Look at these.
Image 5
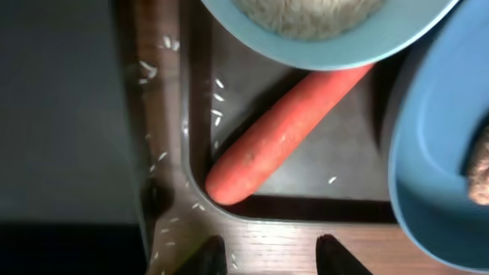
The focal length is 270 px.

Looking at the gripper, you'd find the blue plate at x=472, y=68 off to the right in this shot.
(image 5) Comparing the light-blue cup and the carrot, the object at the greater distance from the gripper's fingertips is the light-blue cup.
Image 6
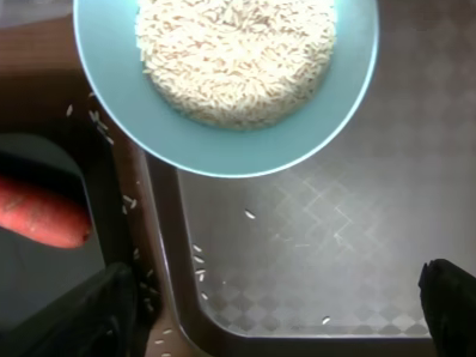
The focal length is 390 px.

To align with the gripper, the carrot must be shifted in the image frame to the right.
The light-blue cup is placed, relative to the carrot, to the right in this shot.
